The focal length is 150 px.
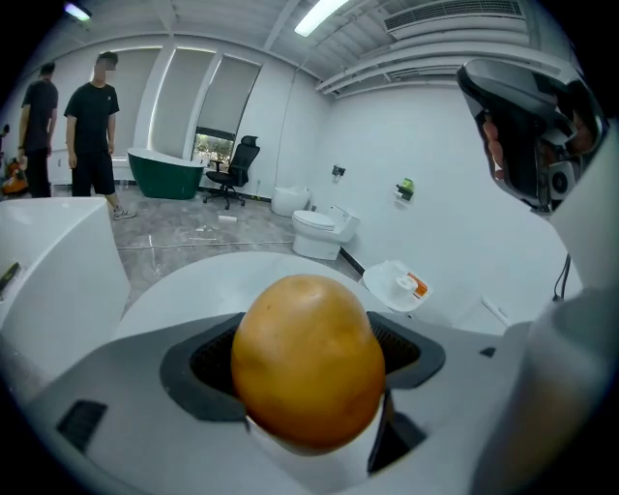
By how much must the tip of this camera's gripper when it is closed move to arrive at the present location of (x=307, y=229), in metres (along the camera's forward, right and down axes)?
(1.354, -0.034, -0.211)

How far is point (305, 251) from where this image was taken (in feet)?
5.381

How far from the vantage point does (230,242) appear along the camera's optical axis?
4.569 feet

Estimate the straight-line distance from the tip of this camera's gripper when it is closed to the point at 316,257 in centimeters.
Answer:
160.8

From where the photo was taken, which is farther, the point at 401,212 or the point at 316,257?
the point at 316,257

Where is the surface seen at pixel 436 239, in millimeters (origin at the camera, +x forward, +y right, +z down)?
(1079, 1148, -53)

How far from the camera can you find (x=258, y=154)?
7.825 ft

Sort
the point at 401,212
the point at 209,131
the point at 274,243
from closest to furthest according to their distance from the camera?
the point at 401,212 → the point at 274,243 → the point at 209,131

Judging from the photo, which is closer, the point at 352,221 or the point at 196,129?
the point at 352,221

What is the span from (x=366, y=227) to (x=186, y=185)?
2569 millimetres

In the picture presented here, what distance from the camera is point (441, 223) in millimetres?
1044

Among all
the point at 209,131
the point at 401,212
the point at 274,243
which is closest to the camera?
the point at 401,212

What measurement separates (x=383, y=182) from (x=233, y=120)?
2.674 meters

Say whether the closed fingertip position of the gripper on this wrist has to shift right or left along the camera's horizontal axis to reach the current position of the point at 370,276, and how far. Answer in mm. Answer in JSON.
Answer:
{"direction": "right", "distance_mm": 357}

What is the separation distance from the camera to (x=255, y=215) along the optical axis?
2.183 m

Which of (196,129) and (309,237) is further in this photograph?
(196,129)

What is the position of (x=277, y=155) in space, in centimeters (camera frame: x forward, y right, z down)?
(251.6, -62.4, -173.1)

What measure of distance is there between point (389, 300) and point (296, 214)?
112.1 cm

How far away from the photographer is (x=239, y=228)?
5.502 feet

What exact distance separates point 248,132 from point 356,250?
2683 mm

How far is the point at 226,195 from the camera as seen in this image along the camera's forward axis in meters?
2.107

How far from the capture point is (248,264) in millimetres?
295

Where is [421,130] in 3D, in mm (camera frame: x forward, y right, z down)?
(1104, 1208, -1251)

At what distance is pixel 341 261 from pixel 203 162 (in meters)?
2.963

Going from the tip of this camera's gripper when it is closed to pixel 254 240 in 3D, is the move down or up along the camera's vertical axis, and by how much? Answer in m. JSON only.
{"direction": "up", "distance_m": 0.109}

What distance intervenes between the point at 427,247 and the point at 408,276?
2.310ft

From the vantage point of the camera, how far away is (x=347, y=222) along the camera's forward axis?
1.532 meters
